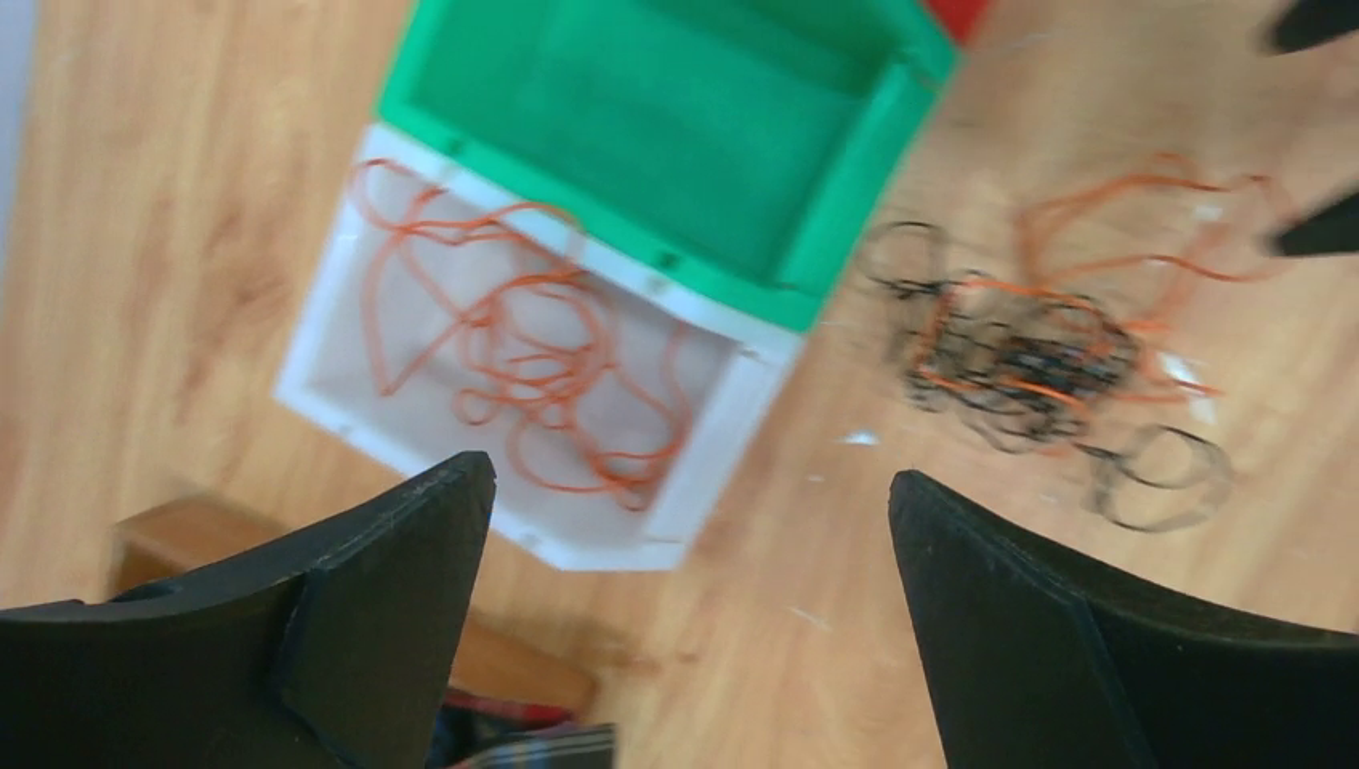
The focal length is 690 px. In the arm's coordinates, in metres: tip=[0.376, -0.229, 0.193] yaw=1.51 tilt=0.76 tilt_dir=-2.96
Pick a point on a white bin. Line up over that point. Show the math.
White bin: pixel (715, 465)
Where the gripper would land: (771, 390)
Offset right in the picture ≈ -0.023 m
Offset up in the picture ≈ -0.033 m
Picture right, in the arm's axes = (cos(yaw), sin(yaw)) = (cos(1.51), sin(1.51)) = (0.061, 0.998)
Picture up, in the arm's axes = (-sin(yaw), cos(yaw)) = (-0.998, 0.061)
Move = offset right × picture right + offset up × picture up = -0.023 × (0.061, 0.998) + (-0.033) × (-0.998, 0.061) = (0.032, -0.025) m
Goal = tip + move = (0.376, -0.229) + (0.032, -0.025) = (0.408, -0.254) m
Distance to move = √(0.032² + (-0.025)²) = 0.041 m
Lined up before the move (within 0.02 m)? 0.041 ≥ 0.02, so no
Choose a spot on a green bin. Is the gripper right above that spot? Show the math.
Green bin: pixel (673, 127)
Where the gripper would land: (771, 390)
Offset right in the picture ≈ -0.051 m
Offset up in the picture ≈ 0.113 m
Picture right, in the arm's axes = (cos(yaw), sin(yaw)) = (cos(1.51), sin(1.51)) = (0.061, 0.998)
Picture up, in the arm's axes = (-sin(yaw), cos(yaw)) = (-0.998, 0.061)
Move = offset right × picture right + offset up × picture up = -0.051 × (0.061, 0.998) + 0.113 × (-0.998, 0.061) = (-0.116, -0.044) m
Goal = tip + move = (0.376, -0.229) + (-0.116, -0.044) = (0.260, -0.273) m
Distance to move = √((-0.116)² + (-0.044)²) = 0.124 m
Lined up (within 0.02 m)? 0.124 ≥ 0.02, so no
